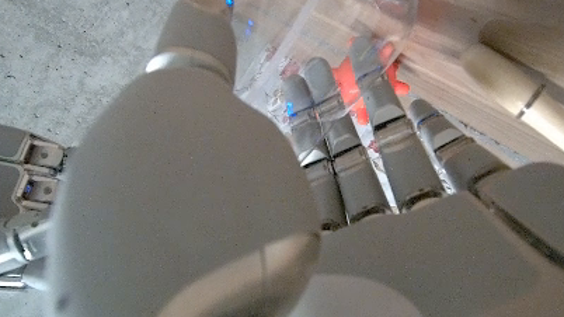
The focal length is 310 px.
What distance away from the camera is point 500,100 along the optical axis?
14.8 cm

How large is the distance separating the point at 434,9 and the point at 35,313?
1339 millimetres

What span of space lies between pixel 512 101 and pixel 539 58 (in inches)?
0.81

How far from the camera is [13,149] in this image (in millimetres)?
207

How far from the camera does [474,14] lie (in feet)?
0.458

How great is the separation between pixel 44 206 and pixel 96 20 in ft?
2.122

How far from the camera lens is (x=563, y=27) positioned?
108 mm

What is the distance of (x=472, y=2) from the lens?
5.26 inches

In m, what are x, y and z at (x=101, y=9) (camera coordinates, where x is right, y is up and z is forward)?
(-0.390, 0.303, 0.710)

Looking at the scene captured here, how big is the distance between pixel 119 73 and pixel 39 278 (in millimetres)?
704

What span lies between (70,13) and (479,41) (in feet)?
2.600

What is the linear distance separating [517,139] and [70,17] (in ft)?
2.689

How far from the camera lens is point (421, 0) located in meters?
0.162

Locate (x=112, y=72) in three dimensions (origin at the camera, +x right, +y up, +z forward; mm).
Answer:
(-405, 195, 791)

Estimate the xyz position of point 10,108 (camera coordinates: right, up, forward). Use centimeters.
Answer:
(-58.2, 10.1, 72.8)

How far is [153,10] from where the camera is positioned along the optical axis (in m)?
0.764

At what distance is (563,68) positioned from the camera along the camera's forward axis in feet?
0.412

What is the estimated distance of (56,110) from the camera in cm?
77.7
